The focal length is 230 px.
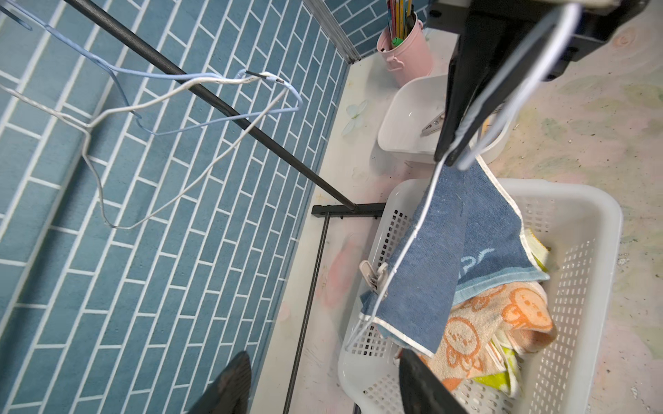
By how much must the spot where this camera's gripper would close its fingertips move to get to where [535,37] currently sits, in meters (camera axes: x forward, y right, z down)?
(0.020, 0.104, -0.136)

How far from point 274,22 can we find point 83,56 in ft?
1.39

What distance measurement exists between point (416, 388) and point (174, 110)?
600 mm

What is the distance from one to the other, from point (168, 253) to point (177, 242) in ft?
0.09

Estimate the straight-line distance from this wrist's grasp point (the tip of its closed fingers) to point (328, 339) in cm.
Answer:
49.1

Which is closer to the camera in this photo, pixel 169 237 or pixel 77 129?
pixel 77 129

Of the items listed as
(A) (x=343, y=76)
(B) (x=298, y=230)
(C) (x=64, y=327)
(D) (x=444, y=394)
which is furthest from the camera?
(A) (x=343, y=76)

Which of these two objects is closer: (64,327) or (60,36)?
(60,36)

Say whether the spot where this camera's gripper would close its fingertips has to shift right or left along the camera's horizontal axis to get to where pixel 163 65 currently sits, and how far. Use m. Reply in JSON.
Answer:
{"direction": "left", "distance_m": 0.193}

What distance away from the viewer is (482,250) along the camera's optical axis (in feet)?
0.99

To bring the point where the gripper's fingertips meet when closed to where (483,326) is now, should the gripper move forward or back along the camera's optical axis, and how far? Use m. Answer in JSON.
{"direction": "forward", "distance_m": 0.191}

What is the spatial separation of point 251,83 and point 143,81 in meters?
0.23

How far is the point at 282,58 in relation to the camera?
25.29 inches

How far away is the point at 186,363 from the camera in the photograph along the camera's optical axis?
0.52 meters

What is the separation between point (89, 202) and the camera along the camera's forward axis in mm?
405

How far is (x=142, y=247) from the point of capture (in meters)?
0.46

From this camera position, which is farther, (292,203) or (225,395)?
(292,203)

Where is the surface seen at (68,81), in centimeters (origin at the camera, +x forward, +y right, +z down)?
(38.3, -42.1, -21.8)

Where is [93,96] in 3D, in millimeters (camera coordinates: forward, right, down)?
(403, -401, -205)

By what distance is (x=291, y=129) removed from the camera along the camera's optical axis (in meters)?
0.68

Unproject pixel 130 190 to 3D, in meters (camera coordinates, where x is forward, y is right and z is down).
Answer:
(0.444, -0.371, -0.057)

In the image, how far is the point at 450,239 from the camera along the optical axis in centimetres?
22.5

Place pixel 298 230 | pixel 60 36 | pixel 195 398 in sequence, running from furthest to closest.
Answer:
pixel 298 230
pixel 195 398
pixel 60 36

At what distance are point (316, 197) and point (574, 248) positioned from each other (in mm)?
561

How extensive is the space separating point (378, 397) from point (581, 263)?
0.31 meters

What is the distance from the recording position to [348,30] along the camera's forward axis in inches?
29.36

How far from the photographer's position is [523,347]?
304mm
